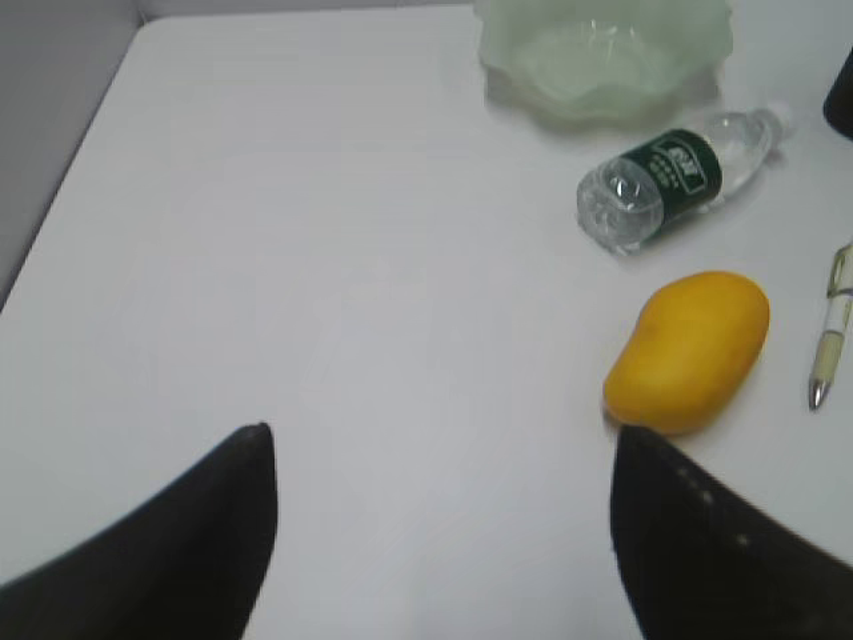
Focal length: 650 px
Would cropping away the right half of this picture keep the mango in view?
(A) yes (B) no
(B) no
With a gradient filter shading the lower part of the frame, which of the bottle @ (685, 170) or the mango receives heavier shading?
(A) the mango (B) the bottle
(A) the mango
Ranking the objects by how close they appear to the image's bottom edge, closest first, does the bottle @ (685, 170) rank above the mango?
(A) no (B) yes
(A) no
